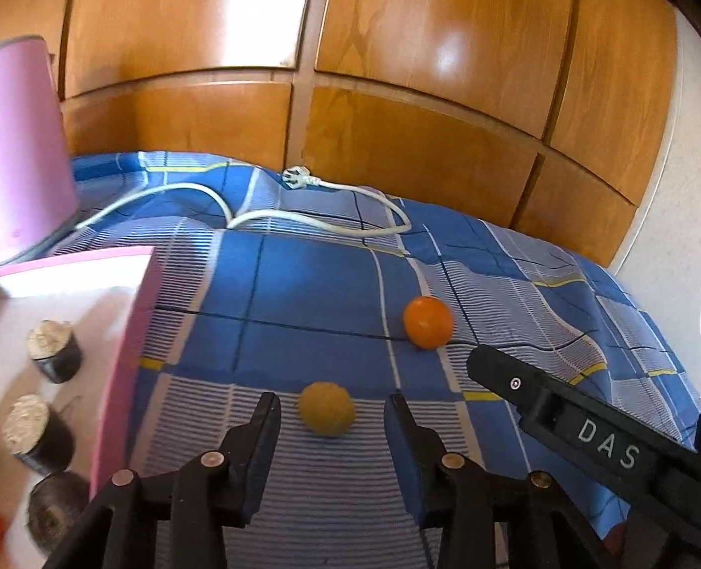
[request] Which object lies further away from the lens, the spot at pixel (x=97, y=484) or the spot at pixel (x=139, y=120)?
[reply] spot at pixel (x=139, y=120)
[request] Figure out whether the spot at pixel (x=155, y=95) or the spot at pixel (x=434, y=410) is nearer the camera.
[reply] spot at pixel (x=434, y=410)
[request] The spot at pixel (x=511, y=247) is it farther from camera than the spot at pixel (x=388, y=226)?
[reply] Yes
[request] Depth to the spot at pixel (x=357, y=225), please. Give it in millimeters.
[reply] 318
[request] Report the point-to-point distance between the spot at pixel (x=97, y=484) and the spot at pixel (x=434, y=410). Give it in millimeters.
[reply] 174
